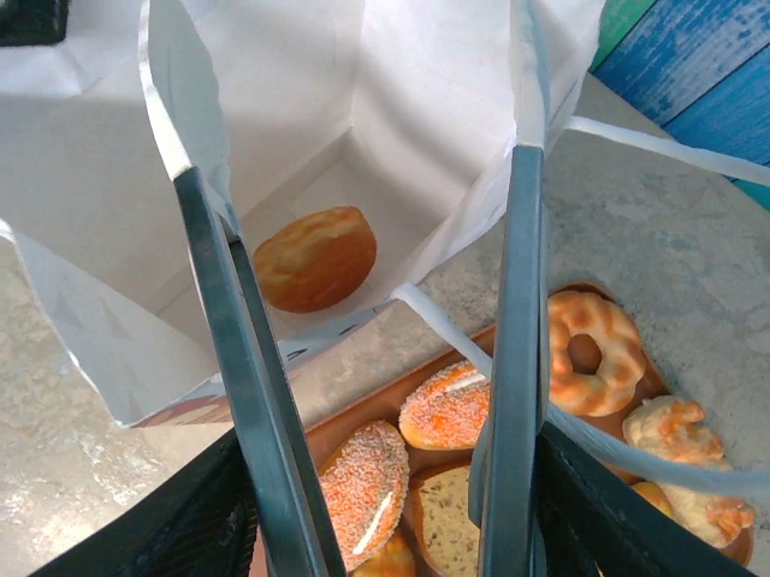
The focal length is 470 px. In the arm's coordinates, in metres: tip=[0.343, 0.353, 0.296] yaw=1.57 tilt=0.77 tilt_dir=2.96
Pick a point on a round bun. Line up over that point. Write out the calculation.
Round bun: at (365, 475)
Spot straight below the gripper: (332, 423)
Error right in the image ≈ 0.020 m
Error up in the image ≈ -0.033 m
Image right, in the arm's axes = (cos(yaw), sin(yaw)) = (cos(1.57), sin(1.57)) = (0.001, 1.000)
Image up, in the arm's axes = (-sin(yaw), cos(yaw)) = (-1.000, 0.001)
Move = error right × image right + error up × image up = 0.020 × (0.001, 1.000) + (-0.033) × (-1.000, 0.001) = (0.033, 0.020) m
Goal = tip + move = (0.343, 0.353) + (0.033, 0.020) = (0.376, 0.373) m
Length of the move = √(0.033² + 0.020²) = 0.039 m
Already lined up (within 0.02 m)? 0.039 ≥ 0.02, so no
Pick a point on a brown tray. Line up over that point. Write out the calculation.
Brown tray: at (383, 403)
Spot straight below the gripper: (332, 423)
Error right in the image ≈ 0.039 m
Error up in the image ≈ 0.015 m
Image right, in the arm's axes = (cos(yaw), sin(yaw)) = (cos(1.57), sin(1.57)) = (0.001, 1.000)
Image up, in the arm's axes = (-sin(yaw), cos(yaw)) = (-1.000, 0.001)
Move = error right × image right + error up × image up = 0.039 × (0.001, 1.000) + 0.015 × (-1.000, 0.001) = (-0.015, 0.039) m
Goal = tip + move = (0.343, 0.353) + (-0.015, 0.039) = (0.328, 0.392) m
Length of the move = √((-0.015)² + 0.039²) = 0.042 m
Already lined up (within 0.02 m)? 0.042 ≥ 0.02, so no
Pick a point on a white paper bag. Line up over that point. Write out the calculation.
White paper bag: at (373, 105)
Spot straight below the gripper: (332, 423)
Error right in the image ≈ 0.019 m
Error up in the image ≈ 0.211 m
Image right, in the arm's axes = (cos(yaw), sin(yaw)) = (cos(1.57), sin(1.57)) = (0.001, 1.000)
Image up, in the arm's axes = (-sin(yaw), cos(yaw)) = (-1.000, 0.001)
Move = error right × image right + error up × image up = 0.019 × (0.001, 1.000) + 0.211 × (-1.000, 0.001) = (-0.211, 0.019) m
Goal = tip + move = (0.343, 0.353) + (-0.211, 0.019) = (0.132, 0.372) m
Length of the move = √((-0.211)² + 0.019²) = 0.212 m
Already lined up (within 0.02 m)? 0.212 ≥ 0.02, so no
